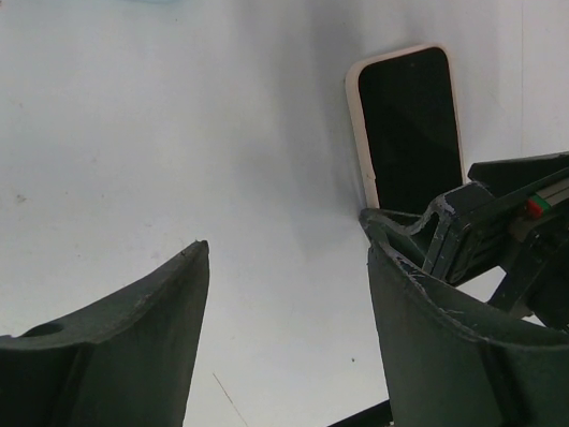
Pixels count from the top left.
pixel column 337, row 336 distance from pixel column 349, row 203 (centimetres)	9.2
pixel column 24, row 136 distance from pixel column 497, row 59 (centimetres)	29.9
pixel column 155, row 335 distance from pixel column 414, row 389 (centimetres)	6.1
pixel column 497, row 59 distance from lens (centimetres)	29.1
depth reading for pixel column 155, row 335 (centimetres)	9.3
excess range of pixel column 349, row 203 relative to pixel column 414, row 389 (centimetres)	16.7
